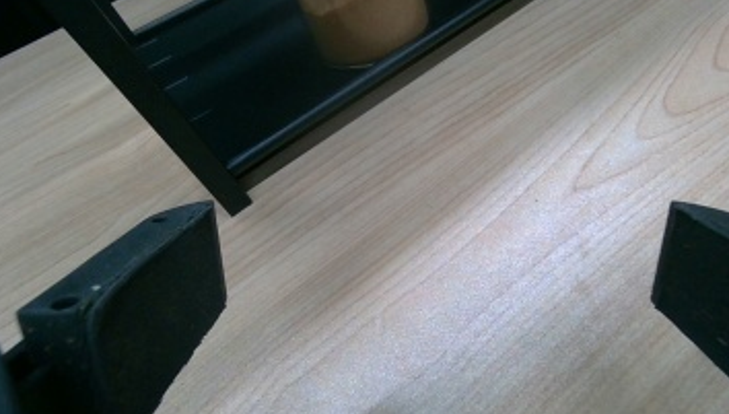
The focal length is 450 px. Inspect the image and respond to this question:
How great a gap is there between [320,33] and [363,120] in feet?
0.111

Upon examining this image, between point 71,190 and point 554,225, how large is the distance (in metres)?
0.176

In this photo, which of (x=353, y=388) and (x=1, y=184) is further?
(x=1, y=184)

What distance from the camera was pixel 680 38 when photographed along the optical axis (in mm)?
136

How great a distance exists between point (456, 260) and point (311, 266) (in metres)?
0.038

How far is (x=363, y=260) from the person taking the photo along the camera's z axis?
11.6 centimetres

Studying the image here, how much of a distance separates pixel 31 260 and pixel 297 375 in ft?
0.374

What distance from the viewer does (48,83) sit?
0.264 m

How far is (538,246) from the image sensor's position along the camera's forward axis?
0.103 metres

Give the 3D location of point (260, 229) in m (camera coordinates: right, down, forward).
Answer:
(-0.030, 0.007, 0.135)

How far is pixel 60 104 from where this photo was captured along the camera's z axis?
0.780 feet

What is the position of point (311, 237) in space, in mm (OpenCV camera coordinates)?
(-14, 9, 127)

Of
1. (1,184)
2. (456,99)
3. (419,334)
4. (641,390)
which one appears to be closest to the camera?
(641,390)

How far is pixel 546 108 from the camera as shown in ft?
0.436

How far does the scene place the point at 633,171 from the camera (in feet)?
0.357

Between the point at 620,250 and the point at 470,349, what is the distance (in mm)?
40

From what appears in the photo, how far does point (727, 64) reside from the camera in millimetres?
123

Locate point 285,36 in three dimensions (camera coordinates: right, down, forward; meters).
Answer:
(-0.034, -0.073, 0.191)

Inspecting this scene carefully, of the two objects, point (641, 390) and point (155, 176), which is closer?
point (641, 390)

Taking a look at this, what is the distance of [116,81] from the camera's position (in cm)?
10.7

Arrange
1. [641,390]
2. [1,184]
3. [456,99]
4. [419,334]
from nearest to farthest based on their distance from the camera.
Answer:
[641,390] → [419,334] → [456,99] → [1,184]

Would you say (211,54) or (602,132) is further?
(211,54)

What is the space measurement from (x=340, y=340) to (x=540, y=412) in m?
0.044
